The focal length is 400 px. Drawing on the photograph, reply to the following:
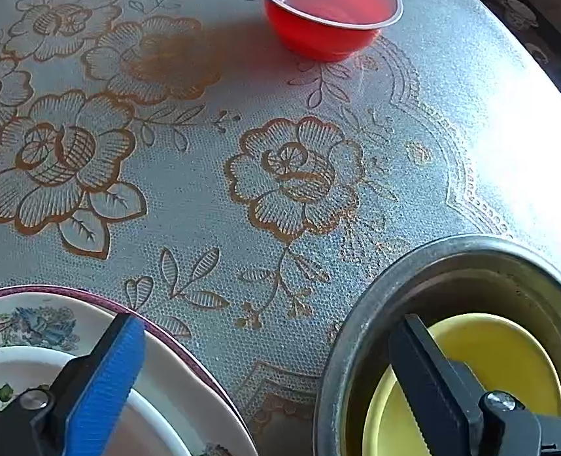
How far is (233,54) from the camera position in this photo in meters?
0.290

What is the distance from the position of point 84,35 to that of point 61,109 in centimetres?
8.7

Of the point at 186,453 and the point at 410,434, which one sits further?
the point at 410,434

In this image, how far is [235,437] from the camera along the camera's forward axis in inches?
5.65

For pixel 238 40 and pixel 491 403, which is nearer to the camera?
pixel 491 403

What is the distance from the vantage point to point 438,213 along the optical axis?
0.253m

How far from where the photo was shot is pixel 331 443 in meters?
0.136

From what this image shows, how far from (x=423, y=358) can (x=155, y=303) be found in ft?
0.484

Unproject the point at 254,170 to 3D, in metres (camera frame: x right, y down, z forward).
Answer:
(-0.016, -0.035, 0.246)

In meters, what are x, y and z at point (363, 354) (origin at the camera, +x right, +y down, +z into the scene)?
(0.034, 0.051, 0.156)

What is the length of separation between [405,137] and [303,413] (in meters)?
0.200

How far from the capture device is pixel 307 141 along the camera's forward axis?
10.31 inches

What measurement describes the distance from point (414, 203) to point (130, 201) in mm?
178

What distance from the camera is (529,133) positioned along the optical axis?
308mm

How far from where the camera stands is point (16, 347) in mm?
143

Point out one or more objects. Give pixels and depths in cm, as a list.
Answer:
- red bowl (329, 4): 31.6 cm

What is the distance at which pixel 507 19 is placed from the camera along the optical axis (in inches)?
74.27

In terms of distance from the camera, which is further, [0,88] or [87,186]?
[0,88]
